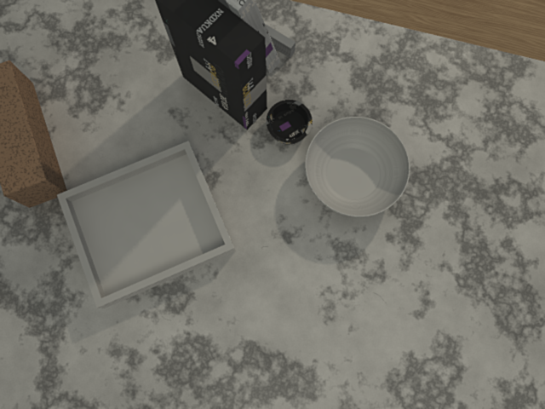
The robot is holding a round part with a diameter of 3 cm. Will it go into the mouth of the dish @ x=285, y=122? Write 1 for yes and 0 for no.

1

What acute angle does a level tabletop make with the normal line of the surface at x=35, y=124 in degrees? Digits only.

0

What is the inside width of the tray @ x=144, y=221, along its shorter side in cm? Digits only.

12

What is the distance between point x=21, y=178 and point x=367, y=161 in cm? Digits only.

39

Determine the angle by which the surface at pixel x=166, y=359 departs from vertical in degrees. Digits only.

90

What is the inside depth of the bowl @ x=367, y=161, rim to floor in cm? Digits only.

3

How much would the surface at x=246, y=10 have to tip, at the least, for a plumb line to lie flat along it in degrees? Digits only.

0

